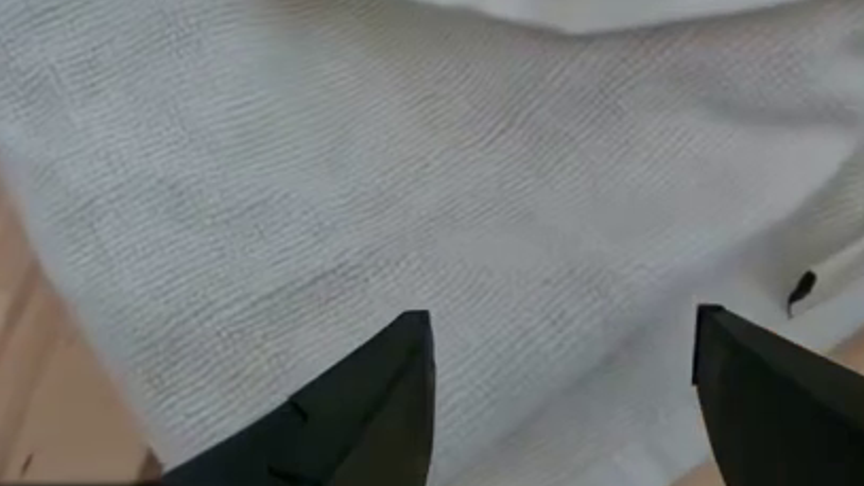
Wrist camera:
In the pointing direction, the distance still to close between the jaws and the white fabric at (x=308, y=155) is 4 cm.
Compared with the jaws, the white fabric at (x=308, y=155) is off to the left.
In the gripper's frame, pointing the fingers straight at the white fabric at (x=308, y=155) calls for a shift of 5 cm left and 2 cm up.
